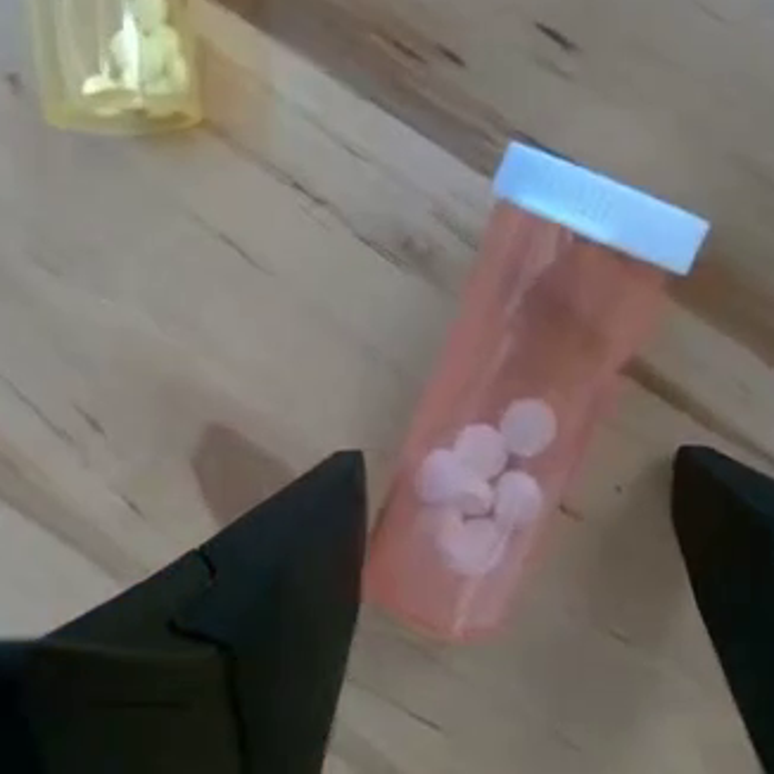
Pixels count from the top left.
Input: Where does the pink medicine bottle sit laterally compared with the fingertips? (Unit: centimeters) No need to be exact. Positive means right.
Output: -1
